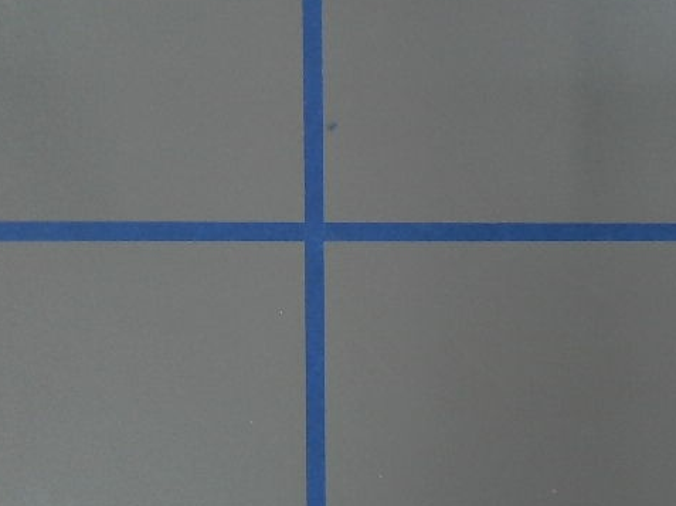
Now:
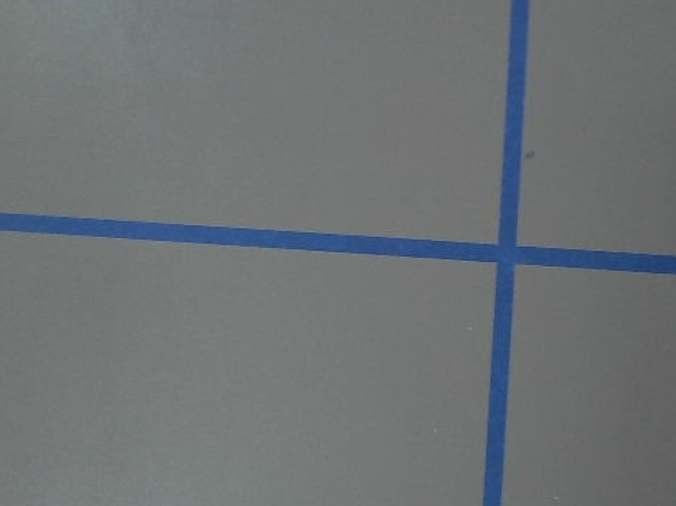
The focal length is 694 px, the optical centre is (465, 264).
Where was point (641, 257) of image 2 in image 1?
[450, 226]
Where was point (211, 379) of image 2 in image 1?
[0, 387]
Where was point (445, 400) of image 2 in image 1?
[260, 386]
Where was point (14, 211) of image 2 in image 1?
out of view
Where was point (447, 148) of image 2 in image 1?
[243, 124]
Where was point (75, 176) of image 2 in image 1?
out of view
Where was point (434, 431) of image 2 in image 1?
[250, 419]
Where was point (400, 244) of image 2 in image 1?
[200, 228]
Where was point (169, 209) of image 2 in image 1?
out of view
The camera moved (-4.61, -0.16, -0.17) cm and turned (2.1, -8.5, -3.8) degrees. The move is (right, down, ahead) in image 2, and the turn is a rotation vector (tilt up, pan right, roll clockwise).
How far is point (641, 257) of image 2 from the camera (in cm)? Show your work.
Match in image 1: (450, 226)
Lens distortion: small
With the camera's turn undone = (450, 226) rotated by (-2.1, 8.5, 3.8) degrees = (555, 254)
Shift in x = 555 − 641 = -86 px
Pixels from centre = 555 − 465 = 90 px
Depth = (focal length × move right − pixels from centre × move ahead) / shift = (694 × (-4.61) − 90 × (-0.17)) / (-86) = (-3199.34 − (-15.3)) / (-86) = -3184.04 / (-86) = 37.0 cm
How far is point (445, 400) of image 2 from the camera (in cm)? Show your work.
Match in image 1: (260, 386)
Lens distortion: small
With the camera's turn undone = (260, 386) rotated by (-2.1, 8.5, 3.8) degrees = (359, 398)
Shift in x = 359 − 445 = -86 px
Pixels from centre = 359 − 465 = -106 px
Depth = (focal length × move right − pixels from centre × move ahead) / shift = (694 × (-4.61) − (-106) × (-0.17)) / (-86) = (-3199.34 − 18.02) / (-86) = -3217.36 / (-86) = 37.4 cm
